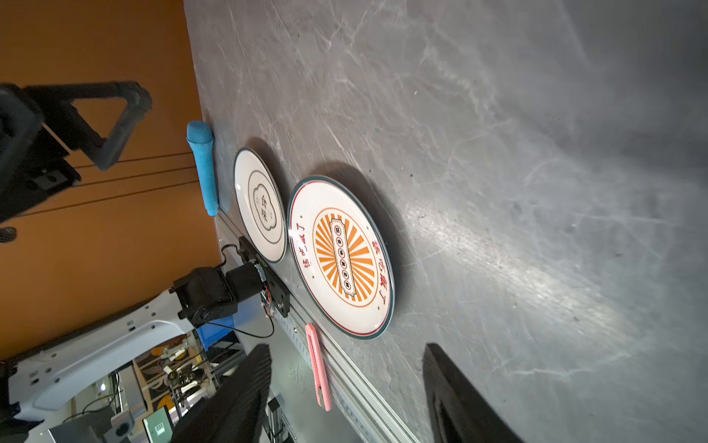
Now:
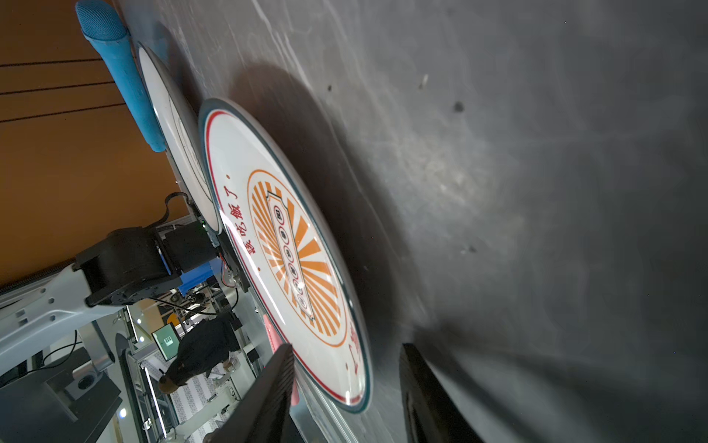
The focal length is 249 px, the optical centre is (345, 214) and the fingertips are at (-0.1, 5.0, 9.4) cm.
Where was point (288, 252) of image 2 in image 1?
[341, 252]
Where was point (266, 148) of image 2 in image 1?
[344, 193]
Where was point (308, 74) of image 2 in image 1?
[360, 165]
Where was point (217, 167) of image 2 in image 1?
[295, 212]
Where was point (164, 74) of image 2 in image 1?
[265, 164]
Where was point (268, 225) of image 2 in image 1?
[327, 240]
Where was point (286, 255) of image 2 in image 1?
[339, 254]
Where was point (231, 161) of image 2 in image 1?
[308, 206]
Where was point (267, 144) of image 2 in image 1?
[346, 191]
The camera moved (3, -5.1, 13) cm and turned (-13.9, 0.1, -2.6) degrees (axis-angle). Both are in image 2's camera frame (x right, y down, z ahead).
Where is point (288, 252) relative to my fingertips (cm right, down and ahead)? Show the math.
Same point in image 1: (341, 252)
Lens distortion: small
Without the rotation = (341, 252) rotated by (13.9, -0.1, 2.6) degrees = (340, 191)
Parallax in y = 191 - 252 = -61 px
Pixels from centre = 191 - 214 = -23 px
Depth = (focal length * move down - pixels from centre * move ahead) / parallax = (249 * (-5.1) - (-23) * 13) / (-61) = (-1269.9 - (-299)) / (-61) = -970.9 / (-61) = 15.9 cm
Right of the camera = (x - centre x) * depth / focal length = (288 - 345) * 15.9 / 249 = -3.6 cm
Down from the camera = (y - centre y) * depth / focal length = (252 - 214) * 15.9 / 249 = 2.4 cm
From the fingertips = (right, down, depth) - fingertips = (-3.6, 2.4, 15.9) - (-0.1, 5.0, 9.4) = (-3.5, -2.6, 6.5) cm
Between the fingers? no
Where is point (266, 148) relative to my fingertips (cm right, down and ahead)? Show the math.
Same point in image 1: (344, 193)
Lens distortion: small
Without the rotation = (344, 193) rotated by (13.9, -0.1, 2.6) degrees = (346, 130)
Parallax in x = 346 - 266 = 80 px
Pixels from centre = 346 - 345 = 1 px
Depth = (focal length * move right - pixels from centre * move ahead) / parallax = (249 * 3 - 1 * 13) / 80 = (747 - 13) / 80 = 734 / 80 = 9.2 cm
Right of the camera = (x - centre x) * depth / focal length = (266 - 345) * 9.2 / 249 = -2.9 cm
Down from the camera = (y - centre y) * depth / focal length = (148 - 214) * 9.2 / 249 = -2.4 cm
From the fingertips = (right, down, depth) - fingertips = (-2.9, -2.4, 9.2) - (-0.1, 5.0, 9.4) = (-2.8, -7.4, -0.2) cm
Between the fingers? no
